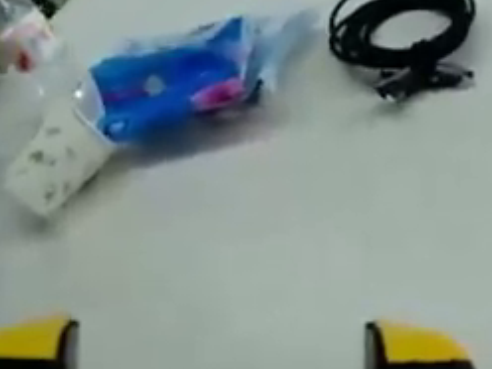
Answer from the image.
**Distance from camera: which is greater, the white pack located at (54, 157) or the bottle located at (16, 26)?**
The bottle, it's more distant.

**What would you say the width of the white pack located at (54, 157) is (metres)? Roughly is fine.**
Just about 0.05 meters.

**Roughly how far is the white pack located at (54, 157) from the blue packet located at (183, 76) in the actual scene (metres)? Roughly is fine.**
Around 0.11 meters, point to point.

